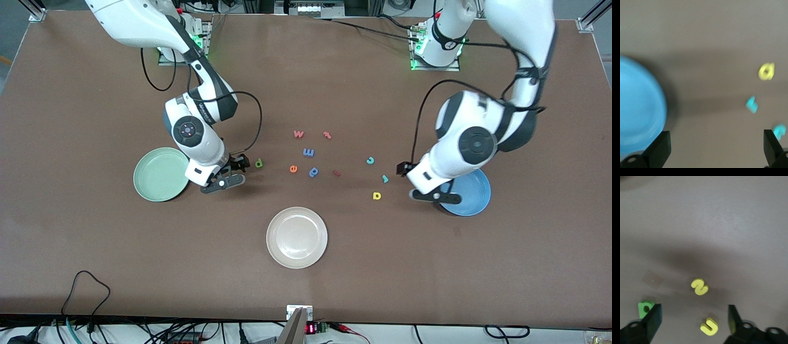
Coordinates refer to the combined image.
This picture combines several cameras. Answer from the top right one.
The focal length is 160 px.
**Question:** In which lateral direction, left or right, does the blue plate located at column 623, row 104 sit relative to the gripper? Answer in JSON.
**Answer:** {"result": "left"}

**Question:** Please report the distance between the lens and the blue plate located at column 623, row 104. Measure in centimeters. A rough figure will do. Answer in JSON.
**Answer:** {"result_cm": 31}

